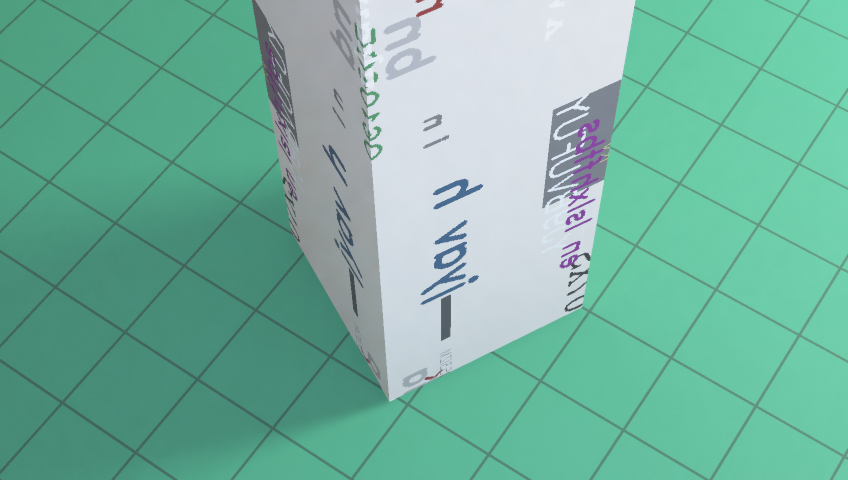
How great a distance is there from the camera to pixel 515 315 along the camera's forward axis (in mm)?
419

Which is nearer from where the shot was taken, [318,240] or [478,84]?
[478,84]

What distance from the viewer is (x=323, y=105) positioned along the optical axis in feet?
1.10

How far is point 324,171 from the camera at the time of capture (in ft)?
1.21

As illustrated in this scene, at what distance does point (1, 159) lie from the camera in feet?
1.55

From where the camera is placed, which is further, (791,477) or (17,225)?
(17,225)

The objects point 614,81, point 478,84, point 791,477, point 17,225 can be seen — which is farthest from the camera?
point 17,225

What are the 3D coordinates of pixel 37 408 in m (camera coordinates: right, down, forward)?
(-0.116, 0.050, 0.424)

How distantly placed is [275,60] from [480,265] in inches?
3.05

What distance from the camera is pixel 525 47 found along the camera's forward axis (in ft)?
1.02

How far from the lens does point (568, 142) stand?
1.160ft

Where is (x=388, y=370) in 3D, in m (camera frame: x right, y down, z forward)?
(-0.010, 0.037, 0.405)

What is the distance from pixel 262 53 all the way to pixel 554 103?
0.282ft

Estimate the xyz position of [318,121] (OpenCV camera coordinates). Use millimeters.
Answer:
(-26, -29, 349)

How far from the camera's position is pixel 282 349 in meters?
0.43

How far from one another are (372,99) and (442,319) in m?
0.11

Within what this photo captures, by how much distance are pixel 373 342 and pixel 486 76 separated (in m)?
0.12

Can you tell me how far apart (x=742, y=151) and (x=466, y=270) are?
13.5cm

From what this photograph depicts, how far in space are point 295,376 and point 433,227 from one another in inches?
3.80

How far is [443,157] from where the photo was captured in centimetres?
33.0

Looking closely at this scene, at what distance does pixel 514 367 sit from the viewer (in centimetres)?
42.9

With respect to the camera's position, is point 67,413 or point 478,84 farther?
point 67,413

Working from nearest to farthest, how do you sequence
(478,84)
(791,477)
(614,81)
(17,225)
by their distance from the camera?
(478,84)
(614,81)
(791,477)
(17,225)
